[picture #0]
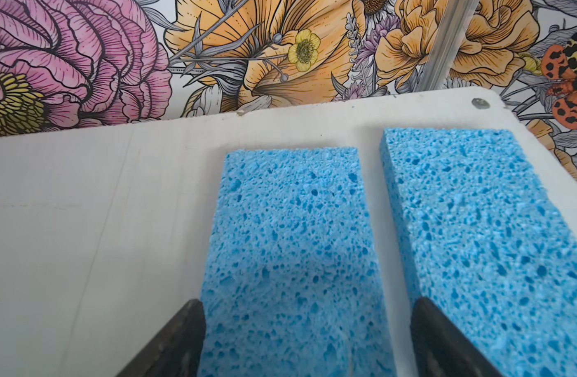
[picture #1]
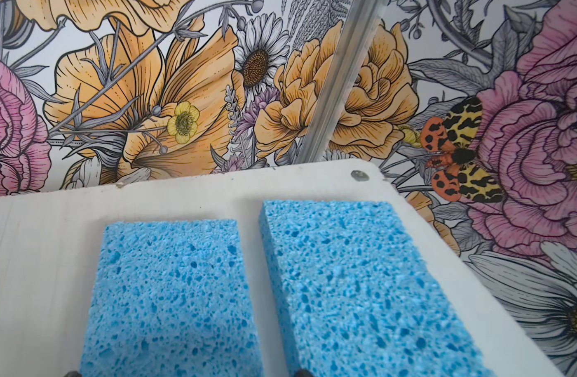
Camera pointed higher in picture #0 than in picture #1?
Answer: no
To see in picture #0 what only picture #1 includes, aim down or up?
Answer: up
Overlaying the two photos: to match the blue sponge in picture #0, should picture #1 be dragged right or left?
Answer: right
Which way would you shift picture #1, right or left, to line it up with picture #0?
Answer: right
